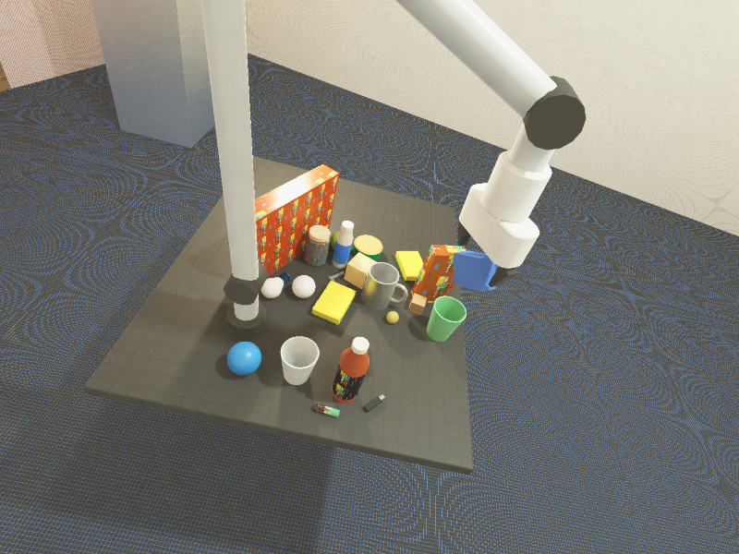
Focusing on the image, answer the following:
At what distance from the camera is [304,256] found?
1100 mm

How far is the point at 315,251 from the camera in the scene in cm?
103.8

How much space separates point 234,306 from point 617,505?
162.8cm

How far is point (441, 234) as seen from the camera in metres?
1.315

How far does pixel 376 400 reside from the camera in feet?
2.712

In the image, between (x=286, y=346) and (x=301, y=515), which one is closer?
(x=286, y=346)

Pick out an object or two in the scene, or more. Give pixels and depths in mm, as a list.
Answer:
- sponge (409, 265): 1128 mm
- block (473, 270): 668 mm
- mug (381, 292): 973 mm

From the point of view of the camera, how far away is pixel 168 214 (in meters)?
2.114

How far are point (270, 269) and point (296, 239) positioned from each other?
0.103 metres

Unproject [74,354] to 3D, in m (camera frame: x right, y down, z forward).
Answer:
(-1.103, 0.288, 1.480)

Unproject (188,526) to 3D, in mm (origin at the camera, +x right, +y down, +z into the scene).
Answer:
(-542, 750, 1189)

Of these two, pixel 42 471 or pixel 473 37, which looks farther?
pixel 42 471

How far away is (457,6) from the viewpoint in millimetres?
423

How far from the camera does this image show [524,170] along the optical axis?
1.725 feet

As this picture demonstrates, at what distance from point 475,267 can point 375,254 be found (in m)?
0.490

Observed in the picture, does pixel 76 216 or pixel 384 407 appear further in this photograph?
pixel 76 216

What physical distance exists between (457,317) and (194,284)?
2.107 ft

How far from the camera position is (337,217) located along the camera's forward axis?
1.257 meters
